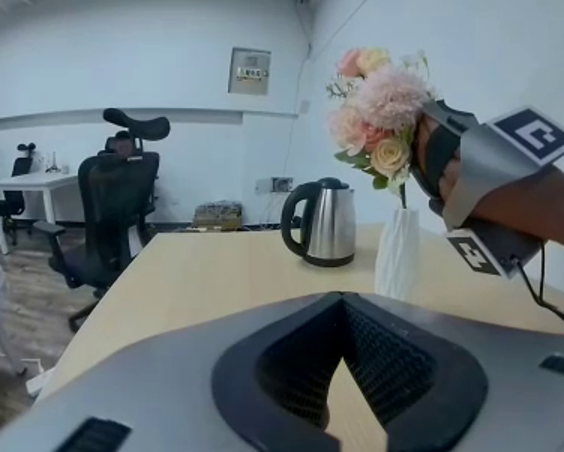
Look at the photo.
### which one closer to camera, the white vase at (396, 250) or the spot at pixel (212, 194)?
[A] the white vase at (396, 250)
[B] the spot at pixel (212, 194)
[A] the white vase at (396, 250)

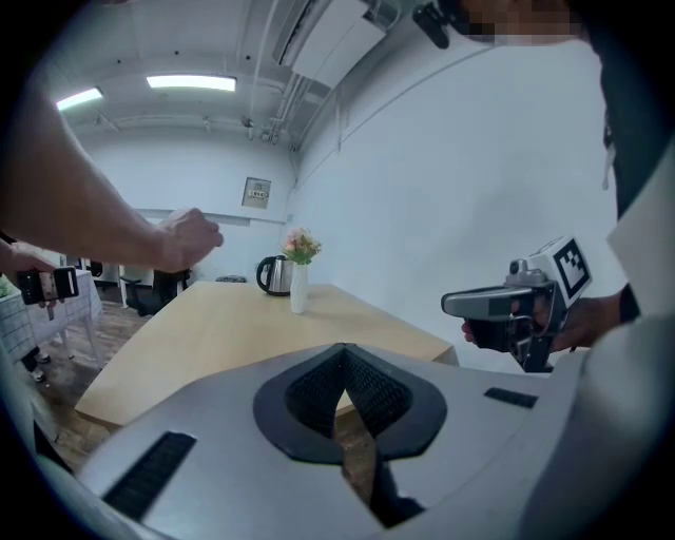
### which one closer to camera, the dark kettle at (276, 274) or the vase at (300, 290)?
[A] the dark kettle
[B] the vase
[B] the vase

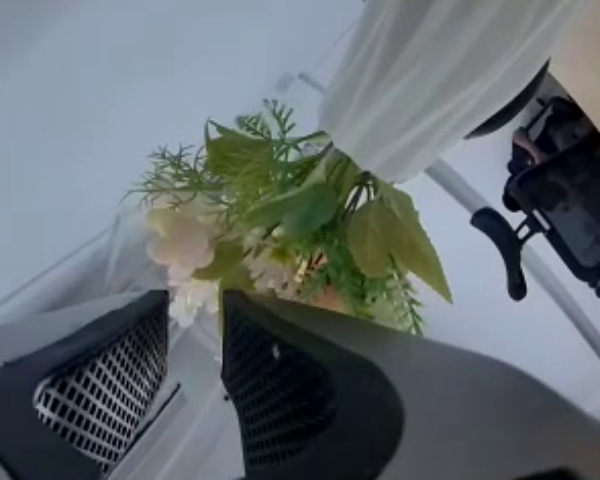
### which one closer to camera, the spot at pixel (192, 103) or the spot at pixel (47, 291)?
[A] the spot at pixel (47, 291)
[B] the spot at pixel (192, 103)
[B] the spot at pixel (192, 103)

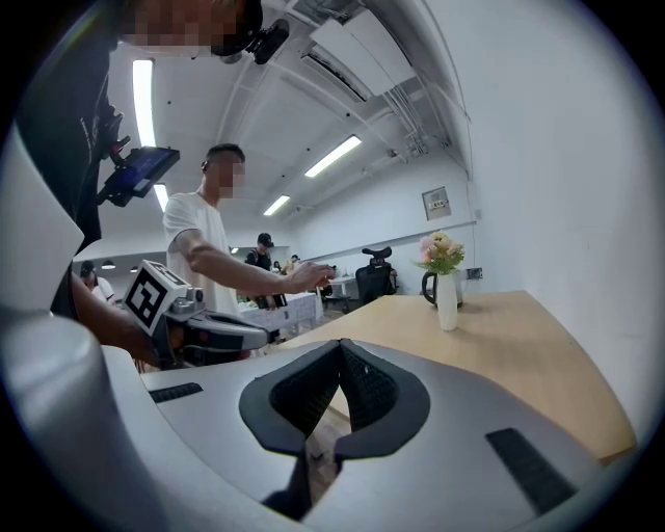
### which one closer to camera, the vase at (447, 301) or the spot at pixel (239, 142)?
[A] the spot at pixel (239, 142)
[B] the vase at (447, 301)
[B] the vase at (447, 301)

